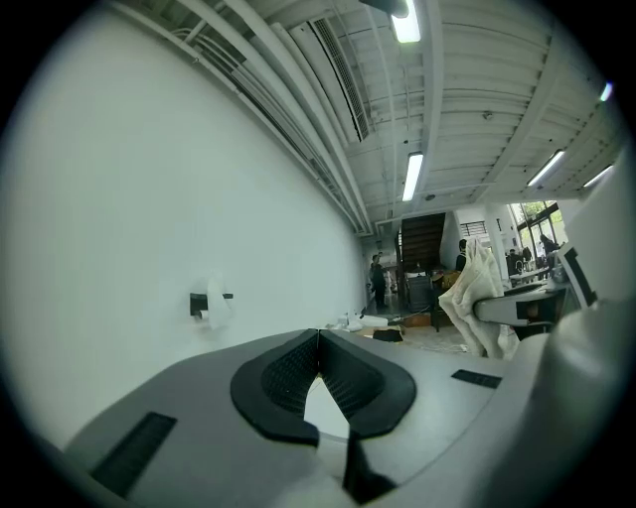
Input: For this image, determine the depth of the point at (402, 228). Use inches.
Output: 166.8 in
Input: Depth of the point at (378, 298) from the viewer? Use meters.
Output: 4.691 m
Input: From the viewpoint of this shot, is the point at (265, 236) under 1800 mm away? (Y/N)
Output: Y
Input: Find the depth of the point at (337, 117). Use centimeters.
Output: 119.6 cm
